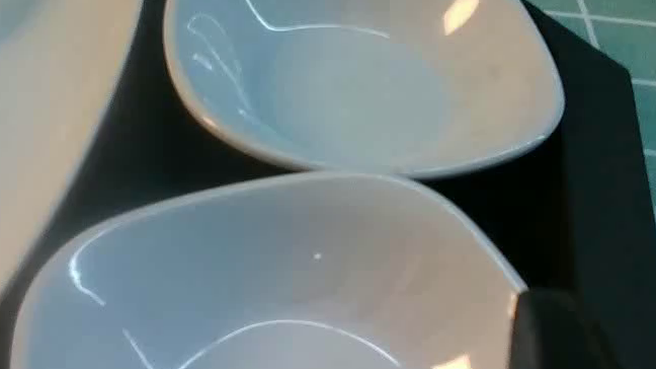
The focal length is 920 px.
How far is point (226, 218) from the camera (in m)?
0.238
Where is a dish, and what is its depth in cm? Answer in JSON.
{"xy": [361, 63], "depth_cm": 33.1}
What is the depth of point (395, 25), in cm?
34.3
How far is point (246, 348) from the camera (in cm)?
23.7
